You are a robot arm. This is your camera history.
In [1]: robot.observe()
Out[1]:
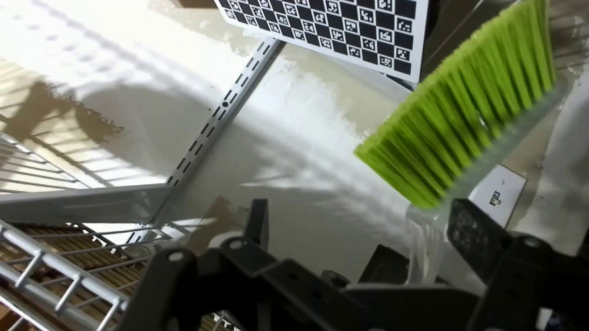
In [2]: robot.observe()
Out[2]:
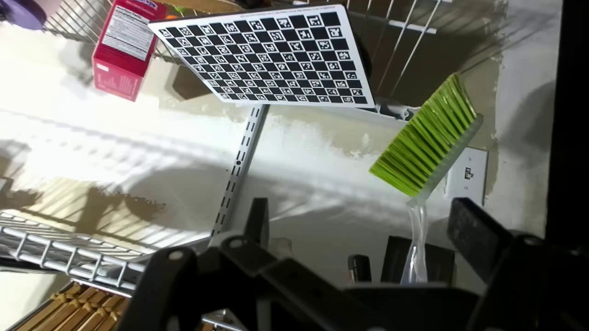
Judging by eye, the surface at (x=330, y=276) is 61.9 cm from the camera.
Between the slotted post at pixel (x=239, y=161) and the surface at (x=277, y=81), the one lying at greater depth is the slotted post at pixel (x=239, y=161).
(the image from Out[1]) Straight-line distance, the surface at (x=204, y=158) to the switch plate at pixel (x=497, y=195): 46.0 cm.
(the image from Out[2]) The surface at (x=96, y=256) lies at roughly 31.7 cm from the camera.
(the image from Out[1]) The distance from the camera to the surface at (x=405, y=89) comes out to 52.5 cm.
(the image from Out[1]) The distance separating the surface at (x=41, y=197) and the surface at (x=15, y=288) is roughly 10.3 cm.
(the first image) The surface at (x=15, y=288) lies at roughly 18.0 cm from the camera.
